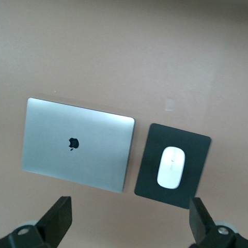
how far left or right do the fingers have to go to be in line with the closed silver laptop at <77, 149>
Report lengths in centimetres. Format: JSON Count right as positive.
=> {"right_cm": -17.3}
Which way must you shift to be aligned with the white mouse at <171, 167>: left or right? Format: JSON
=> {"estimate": "right"}
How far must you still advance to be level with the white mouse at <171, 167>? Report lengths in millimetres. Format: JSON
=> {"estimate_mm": 364}
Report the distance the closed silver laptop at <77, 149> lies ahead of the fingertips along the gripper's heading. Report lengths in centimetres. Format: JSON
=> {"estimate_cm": 38.4}
